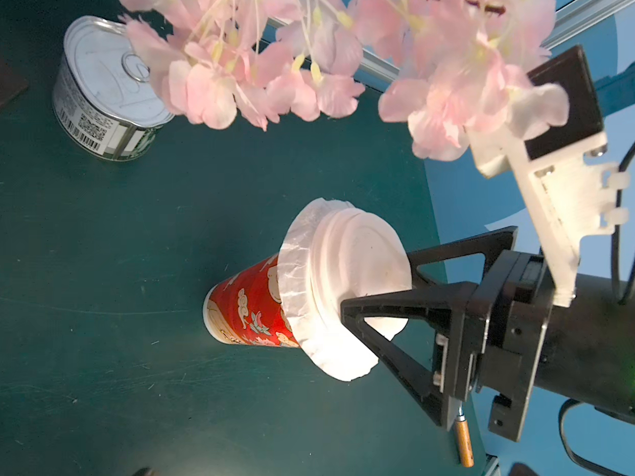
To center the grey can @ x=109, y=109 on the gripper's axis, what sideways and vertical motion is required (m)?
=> Left: 0.155 m, then up: 0.076 m.
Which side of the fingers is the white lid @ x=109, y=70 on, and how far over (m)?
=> Left: 0.157 m.
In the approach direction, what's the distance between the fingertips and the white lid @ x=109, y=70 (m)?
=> 0.214 m.
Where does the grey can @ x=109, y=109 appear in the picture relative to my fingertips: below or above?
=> Above.
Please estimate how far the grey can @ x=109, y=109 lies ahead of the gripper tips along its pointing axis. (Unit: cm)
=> 19.9 cm.
